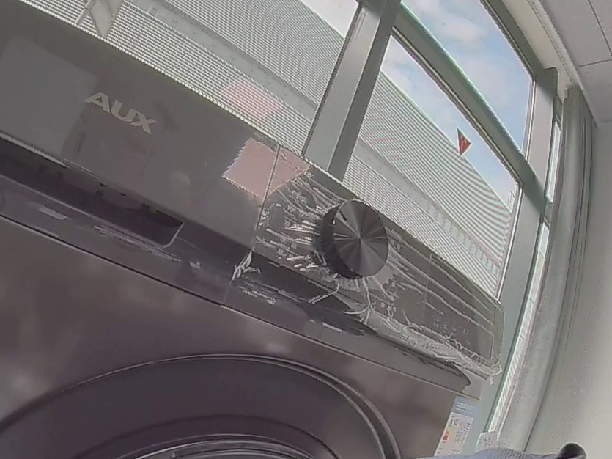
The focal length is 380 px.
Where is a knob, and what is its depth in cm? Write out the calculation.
Position in the image: (351, 232)
Endpoints: (354, 199), (354, 278)
Span in pixels = 278 - 199 = 79 px
True span ~ 5.9 cm
Depth = focal length * true span / span in pixels = 380 * 5.9 / 79 = 28.4 cm
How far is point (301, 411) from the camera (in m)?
0.292
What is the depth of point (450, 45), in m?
1.490
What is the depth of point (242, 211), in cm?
24.0
